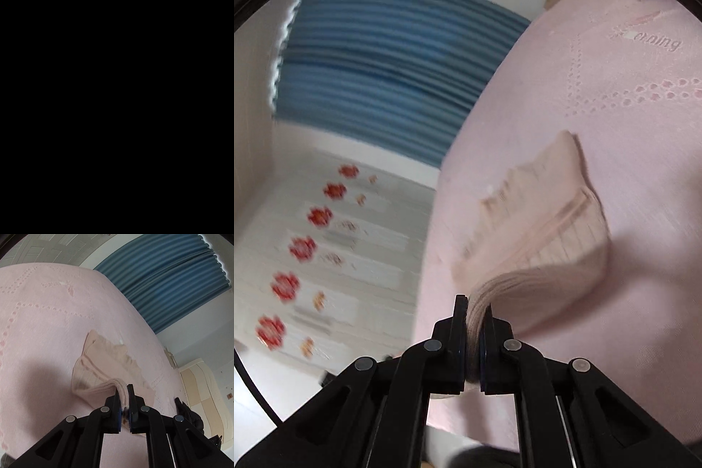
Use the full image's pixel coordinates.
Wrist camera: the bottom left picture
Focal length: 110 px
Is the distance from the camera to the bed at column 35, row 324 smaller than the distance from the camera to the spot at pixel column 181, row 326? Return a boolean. True
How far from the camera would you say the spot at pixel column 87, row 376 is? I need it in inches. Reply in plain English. In this image, the depth of the spot at pixel column 87, row 376 is roughly 11.4 inches.
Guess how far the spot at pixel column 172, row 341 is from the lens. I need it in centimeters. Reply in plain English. The distance from the camera to the spot at pixel column 172, row 341 is 232.7 centimeters.
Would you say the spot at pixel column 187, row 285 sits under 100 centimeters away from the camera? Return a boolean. False
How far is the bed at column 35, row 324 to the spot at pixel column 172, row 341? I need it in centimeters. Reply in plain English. distance from the bed at column 35, row 324 to the spot at pixel column 172, row 341 is roughly 257.0 centimeters
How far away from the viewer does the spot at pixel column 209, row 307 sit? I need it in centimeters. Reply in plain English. The range from the camera to the spot at pixel column 209, row 307 is 163.8 centimeters.
